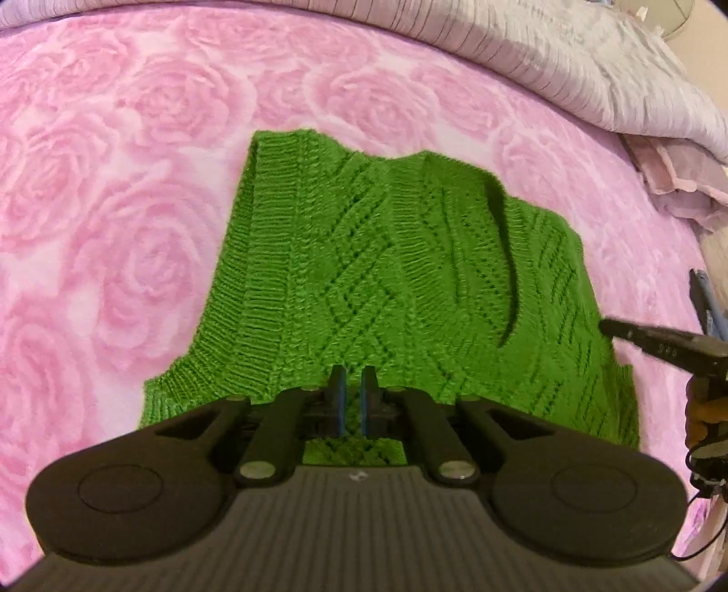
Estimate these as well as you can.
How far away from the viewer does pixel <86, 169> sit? Somewhere near 16 cm.
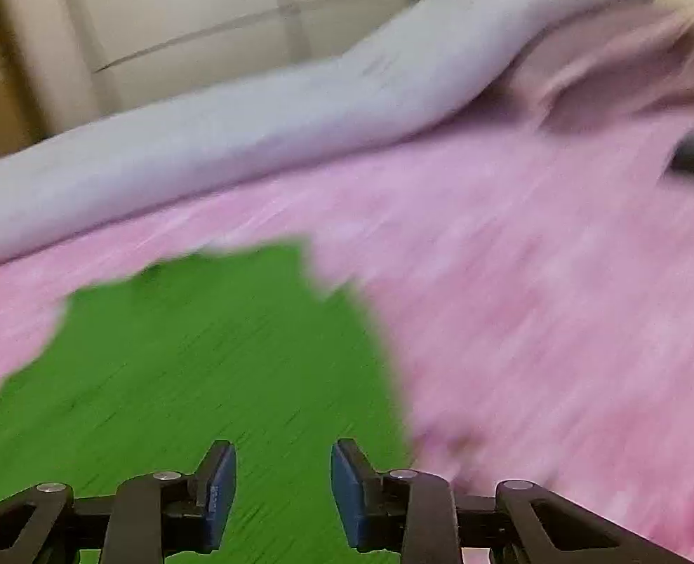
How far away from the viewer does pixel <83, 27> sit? Somewhere near 182 cm.
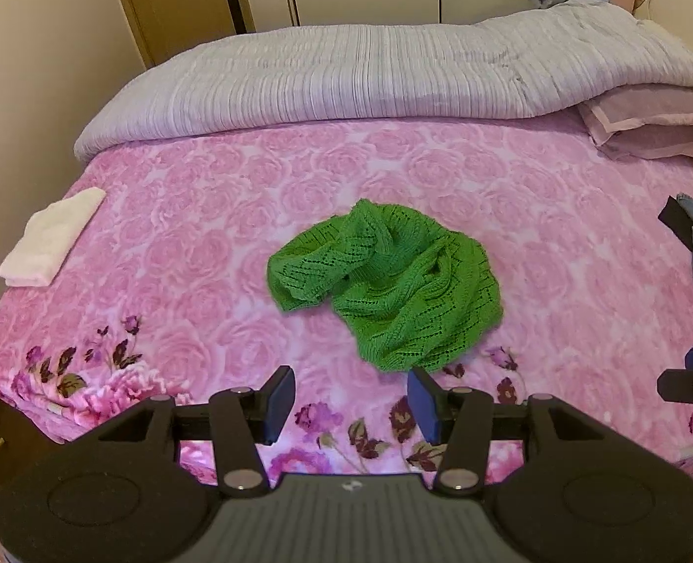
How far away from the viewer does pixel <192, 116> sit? Somewhere near 88 cm.
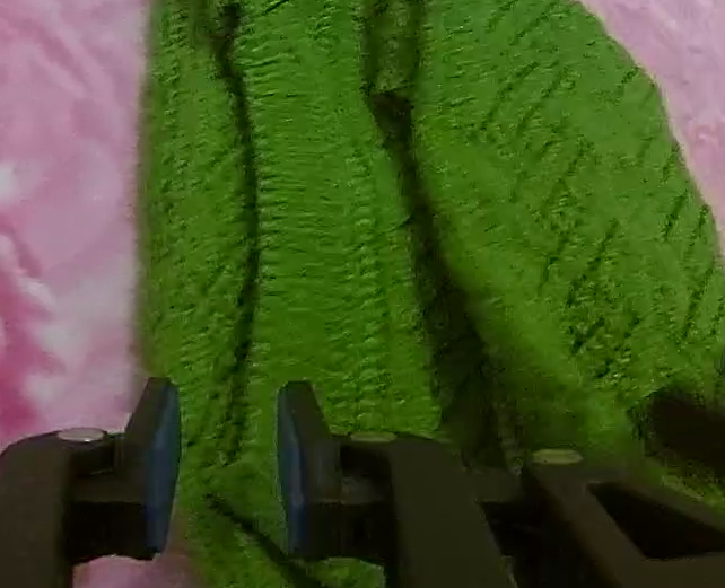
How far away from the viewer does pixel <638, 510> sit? Somewhere near 9 cm.
